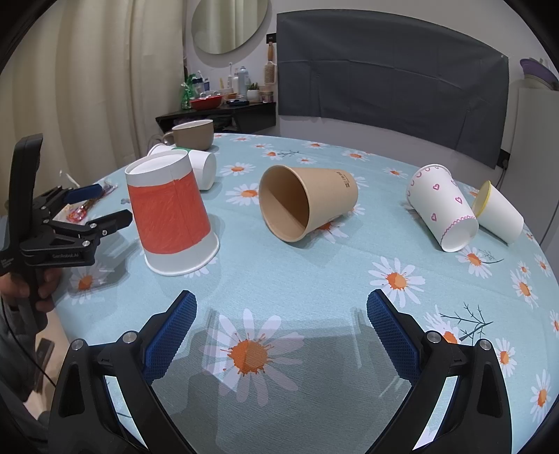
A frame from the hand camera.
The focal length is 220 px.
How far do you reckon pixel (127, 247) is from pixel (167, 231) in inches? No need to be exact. The distance is about 4 inches.
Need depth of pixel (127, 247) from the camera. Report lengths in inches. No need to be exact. 8 inches.
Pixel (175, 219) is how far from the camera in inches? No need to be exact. Roughly 6 inches from the viewpoint.
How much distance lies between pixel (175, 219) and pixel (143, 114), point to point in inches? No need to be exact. It's about 49 inches.
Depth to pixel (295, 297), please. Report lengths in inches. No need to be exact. It's 6 inches away.
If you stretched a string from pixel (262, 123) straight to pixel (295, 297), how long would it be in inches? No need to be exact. It comes to 40 inches.
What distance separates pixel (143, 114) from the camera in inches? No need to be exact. Its depth is about 36 inches.
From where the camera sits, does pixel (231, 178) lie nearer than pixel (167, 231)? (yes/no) no
